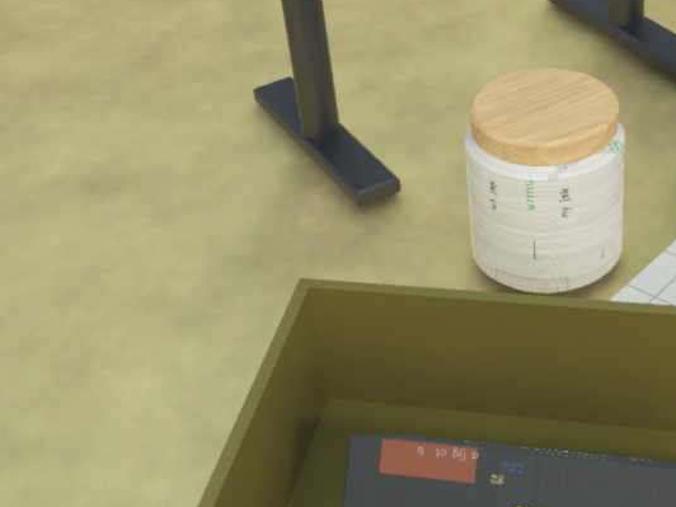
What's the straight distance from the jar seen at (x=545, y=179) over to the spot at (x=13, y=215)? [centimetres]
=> 35.7
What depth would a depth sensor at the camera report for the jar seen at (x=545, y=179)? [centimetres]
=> 60.3
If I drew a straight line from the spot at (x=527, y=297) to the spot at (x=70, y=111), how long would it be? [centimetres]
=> 45.6
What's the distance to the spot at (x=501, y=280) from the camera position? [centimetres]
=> 65.6
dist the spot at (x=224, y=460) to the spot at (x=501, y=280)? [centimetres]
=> 23.0
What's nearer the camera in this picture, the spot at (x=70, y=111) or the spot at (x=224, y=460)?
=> spot at (x=224, y=460)
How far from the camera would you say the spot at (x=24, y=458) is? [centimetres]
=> 60.5
